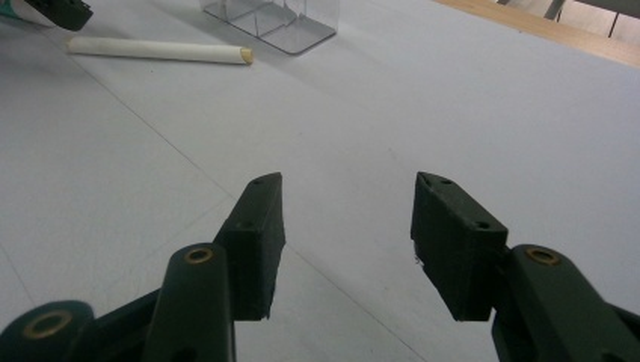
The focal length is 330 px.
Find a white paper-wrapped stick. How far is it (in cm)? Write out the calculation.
Position in the image: (159, 50)
Endpoints: (67, 44), (252, 56)
Size in the image = √((252 − 67)² + (56 − 44)²) = 185 px
True size ≈ 14.5 cm
Distance = focal length × true size ÷ size in the image = 330 × 14.5 ÷ 185 = 25.9 cm
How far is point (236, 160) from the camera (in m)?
0.193
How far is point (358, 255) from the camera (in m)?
0.157
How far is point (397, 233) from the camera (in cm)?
16.5
